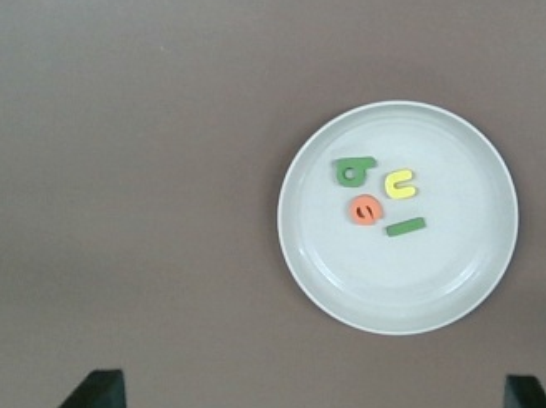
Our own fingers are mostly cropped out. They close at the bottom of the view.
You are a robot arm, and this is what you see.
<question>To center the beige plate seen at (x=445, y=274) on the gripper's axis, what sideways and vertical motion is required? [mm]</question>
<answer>Move the gripper 86 mm to the right and 88 mm down.</answer>
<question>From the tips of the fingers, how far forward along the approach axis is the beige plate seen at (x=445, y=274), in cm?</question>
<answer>About 38.3 cm.</answer>
